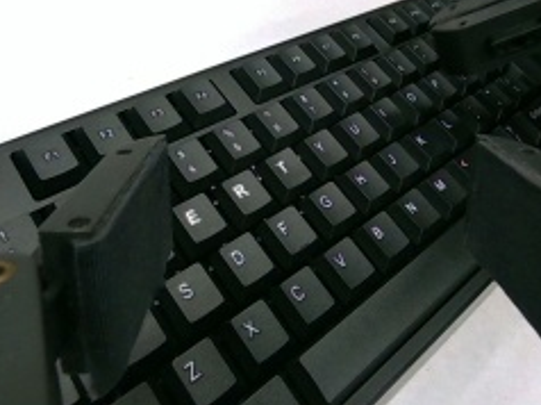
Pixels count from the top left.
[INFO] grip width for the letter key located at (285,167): 0.6 in
